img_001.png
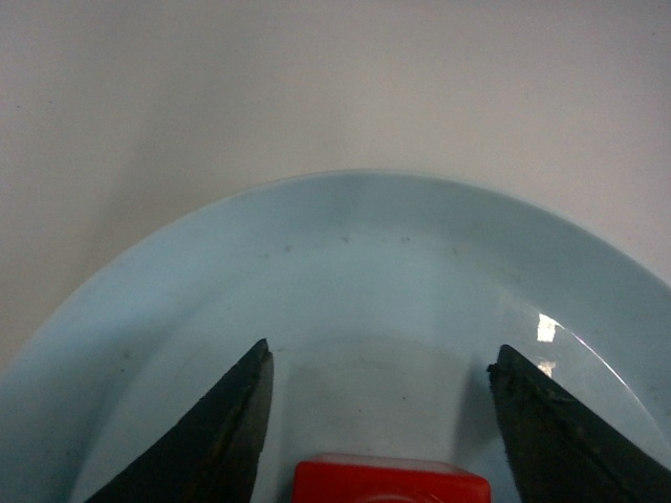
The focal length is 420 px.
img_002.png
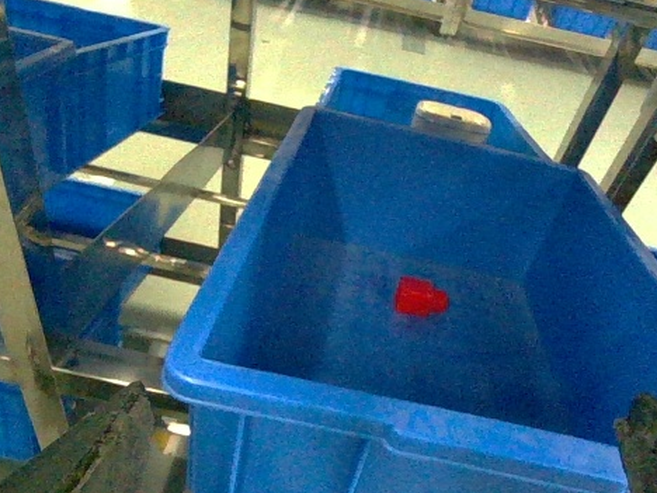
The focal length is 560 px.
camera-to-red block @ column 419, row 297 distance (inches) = 25.1
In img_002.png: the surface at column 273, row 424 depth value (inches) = 11.1
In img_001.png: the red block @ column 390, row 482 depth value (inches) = 3.5
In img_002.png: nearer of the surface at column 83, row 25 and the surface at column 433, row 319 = surface at column 433, row 319
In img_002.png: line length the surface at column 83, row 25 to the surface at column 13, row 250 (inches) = 32.8
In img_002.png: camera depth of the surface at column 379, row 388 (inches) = 21.5
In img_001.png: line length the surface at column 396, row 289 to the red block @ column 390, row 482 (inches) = 1.9
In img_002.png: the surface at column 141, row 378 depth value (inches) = 19.4
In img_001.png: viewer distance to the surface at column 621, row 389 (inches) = 4.0
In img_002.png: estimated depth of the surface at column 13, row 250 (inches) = 15.8
